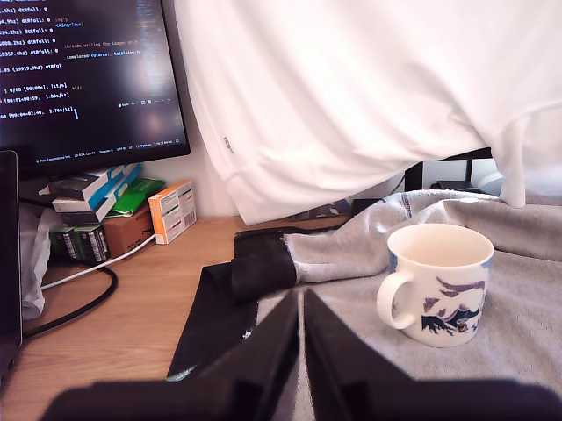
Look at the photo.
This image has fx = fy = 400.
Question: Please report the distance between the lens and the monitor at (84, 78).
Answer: 19.2 inches

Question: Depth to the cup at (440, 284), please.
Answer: 11.9 inches

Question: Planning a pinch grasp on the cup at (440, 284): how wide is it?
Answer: 3.0 inches

